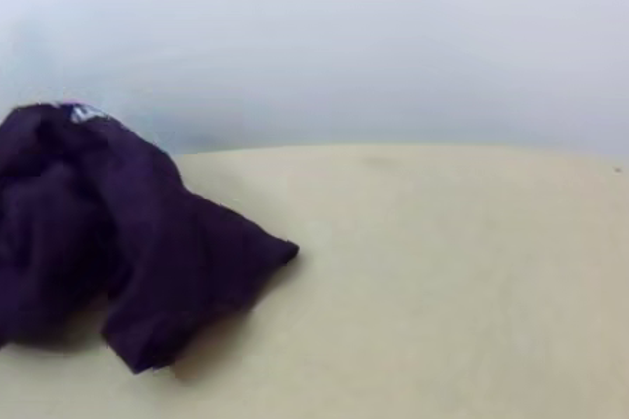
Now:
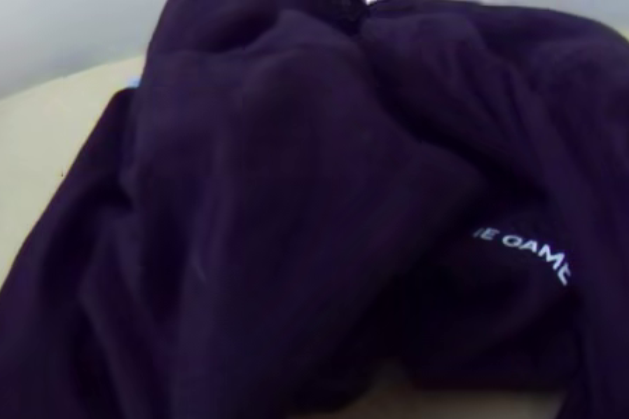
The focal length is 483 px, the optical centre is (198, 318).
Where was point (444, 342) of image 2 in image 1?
[119, 272]
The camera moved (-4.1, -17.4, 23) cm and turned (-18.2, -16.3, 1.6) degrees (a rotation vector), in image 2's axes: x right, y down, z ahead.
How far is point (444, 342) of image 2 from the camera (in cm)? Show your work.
Same point in image 1: (119, 272)
Lens distortion: too large to triangulate
Depth by eye ≈ 14.9 cm
